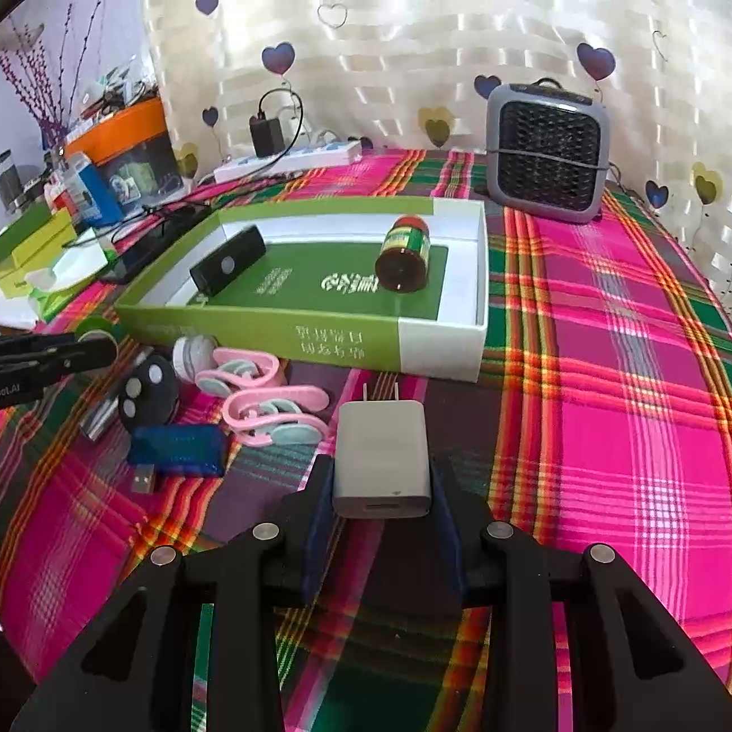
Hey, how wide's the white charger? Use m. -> 0.032 m.
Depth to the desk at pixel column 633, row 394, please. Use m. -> 0.147 m.
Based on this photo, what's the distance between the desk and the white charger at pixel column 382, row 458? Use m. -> 0.139 m.
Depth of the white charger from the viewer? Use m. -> 0.113 m.
